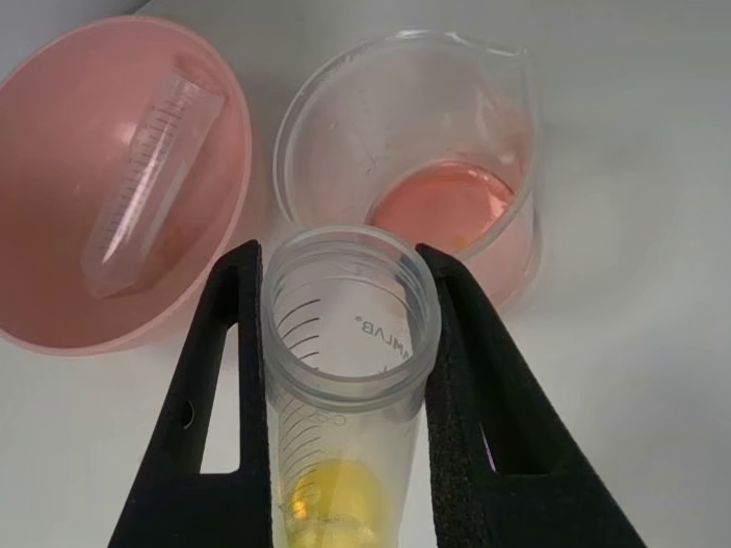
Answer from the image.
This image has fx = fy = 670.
- What is the longest measurement of the emptied graduated tube at (182,112), in inches? Round it.
- 4in or so.
- The emptied graduated tube at (182,112) from the pink bowl at (52,131), distance, in inches? Round it.
- It's about 3in.
- How far should the jaws open to grab the emptied graduated tube at (182,112), in inches? Round it.
- The emptied graduated tube at (182,112): about 1in.
